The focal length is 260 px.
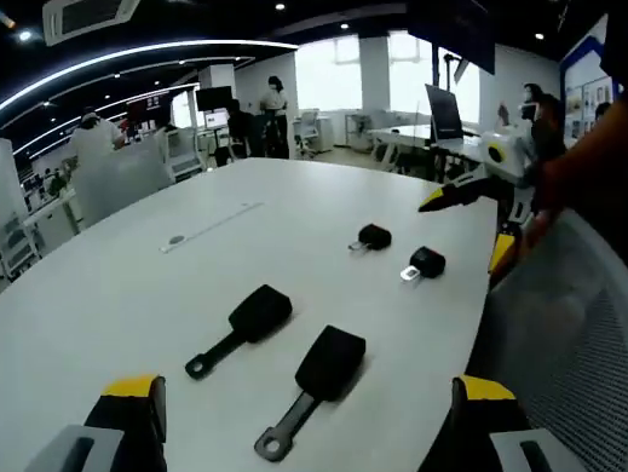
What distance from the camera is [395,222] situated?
555 millimetres

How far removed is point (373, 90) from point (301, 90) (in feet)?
5.488

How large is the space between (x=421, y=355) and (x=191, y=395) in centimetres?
26.6

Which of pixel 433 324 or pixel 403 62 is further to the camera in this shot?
pixel 403 62

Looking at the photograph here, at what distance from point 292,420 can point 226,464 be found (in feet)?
0.259

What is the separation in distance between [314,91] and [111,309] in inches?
220.25

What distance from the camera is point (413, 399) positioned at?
211 mm

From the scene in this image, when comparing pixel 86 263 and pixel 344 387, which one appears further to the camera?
pixel 86 263

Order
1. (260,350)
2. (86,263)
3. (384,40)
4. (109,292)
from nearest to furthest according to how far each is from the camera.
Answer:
(260,350), (109,292), (86,263), (384,40)

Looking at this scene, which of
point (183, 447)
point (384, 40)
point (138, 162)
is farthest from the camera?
point (384, 40)

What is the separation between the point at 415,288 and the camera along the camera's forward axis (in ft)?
1.186

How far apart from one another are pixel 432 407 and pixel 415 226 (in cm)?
40.1

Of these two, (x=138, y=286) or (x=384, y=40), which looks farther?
(x=384, y=40)

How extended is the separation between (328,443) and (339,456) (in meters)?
0.017

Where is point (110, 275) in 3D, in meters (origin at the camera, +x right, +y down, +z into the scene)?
(-0.413, 0.073, 0.396)

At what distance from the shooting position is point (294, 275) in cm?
39.9

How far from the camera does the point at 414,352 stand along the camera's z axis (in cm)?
26.3

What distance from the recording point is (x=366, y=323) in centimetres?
30.9

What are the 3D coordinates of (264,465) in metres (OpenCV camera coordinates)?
(-0.042, 0.202, 0.155)

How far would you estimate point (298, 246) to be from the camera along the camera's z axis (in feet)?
1.557

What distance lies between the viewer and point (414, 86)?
12.254 ft

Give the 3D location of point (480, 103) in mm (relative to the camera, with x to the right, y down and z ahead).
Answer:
(2775, -2248, 3174)

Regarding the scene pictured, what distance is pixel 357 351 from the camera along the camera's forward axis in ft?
0.797
